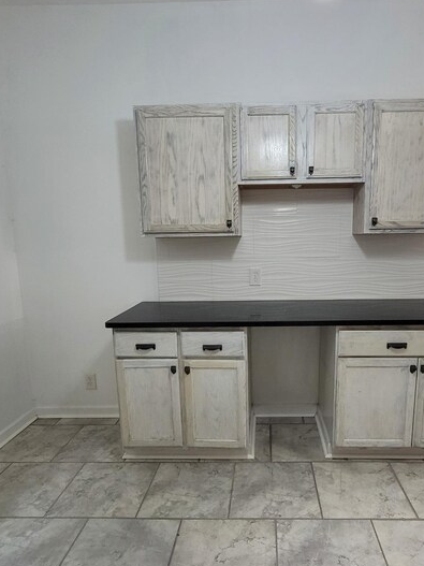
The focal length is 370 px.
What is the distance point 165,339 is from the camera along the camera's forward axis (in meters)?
2.20

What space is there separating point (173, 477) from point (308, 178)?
1.92 metres

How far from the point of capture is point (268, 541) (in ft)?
5.27

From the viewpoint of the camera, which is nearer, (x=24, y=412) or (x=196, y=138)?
(x=196, y=138)

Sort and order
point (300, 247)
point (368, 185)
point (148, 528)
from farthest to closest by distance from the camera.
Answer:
point (300, 247) > point (368, 185) > point (148, 528)

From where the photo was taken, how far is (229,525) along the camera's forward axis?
172 cm

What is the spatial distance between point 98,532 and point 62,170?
224 cm

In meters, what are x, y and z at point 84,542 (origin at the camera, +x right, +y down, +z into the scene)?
(-0.56, 1.18, 1.74)

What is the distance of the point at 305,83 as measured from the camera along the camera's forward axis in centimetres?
246

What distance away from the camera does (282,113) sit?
2177 millimetres

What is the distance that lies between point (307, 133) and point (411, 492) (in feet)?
6.81

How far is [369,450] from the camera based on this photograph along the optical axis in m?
2.12

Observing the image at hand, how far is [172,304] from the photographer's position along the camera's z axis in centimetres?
269

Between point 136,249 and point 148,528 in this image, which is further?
point 136,249

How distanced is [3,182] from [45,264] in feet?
1.99

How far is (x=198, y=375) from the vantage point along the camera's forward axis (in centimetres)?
219

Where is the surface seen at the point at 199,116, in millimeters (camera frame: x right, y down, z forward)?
(-55, -961, 2262)

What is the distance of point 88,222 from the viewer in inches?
111

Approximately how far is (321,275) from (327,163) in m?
0.77

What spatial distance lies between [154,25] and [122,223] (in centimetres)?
130

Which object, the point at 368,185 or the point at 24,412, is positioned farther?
the point at 24,412

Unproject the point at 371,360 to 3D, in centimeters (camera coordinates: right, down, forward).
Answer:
(92, 45, 203)

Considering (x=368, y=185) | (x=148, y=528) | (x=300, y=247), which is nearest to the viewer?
(x=148, y=528)
